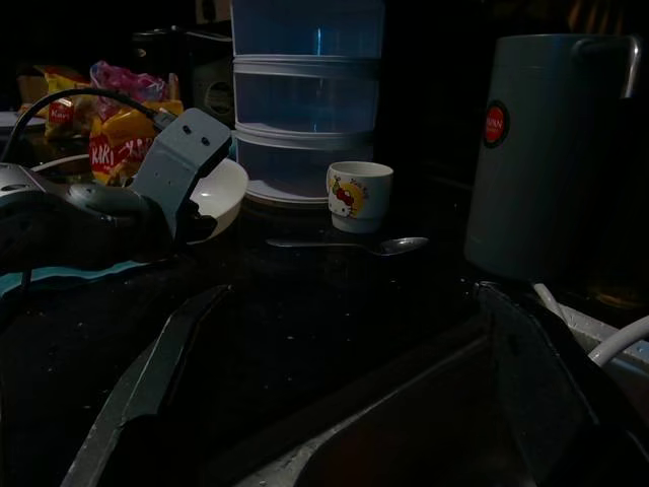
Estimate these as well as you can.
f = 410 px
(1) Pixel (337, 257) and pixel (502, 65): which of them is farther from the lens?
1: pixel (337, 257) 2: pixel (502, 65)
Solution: 1
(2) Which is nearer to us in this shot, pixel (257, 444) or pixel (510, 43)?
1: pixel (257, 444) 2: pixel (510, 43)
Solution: 1
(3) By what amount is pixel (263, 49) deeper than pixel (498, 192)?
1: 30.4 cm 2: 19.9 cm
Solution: 2
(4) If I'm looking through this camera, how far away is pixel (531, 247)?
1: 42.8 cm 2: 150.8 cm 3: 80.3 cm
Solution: 1
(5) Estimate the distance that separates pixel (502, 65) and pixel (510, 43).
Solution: 2.0 cm.
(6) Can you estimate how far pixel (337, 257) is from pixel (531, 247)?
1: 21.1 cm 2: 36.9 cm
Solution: 1
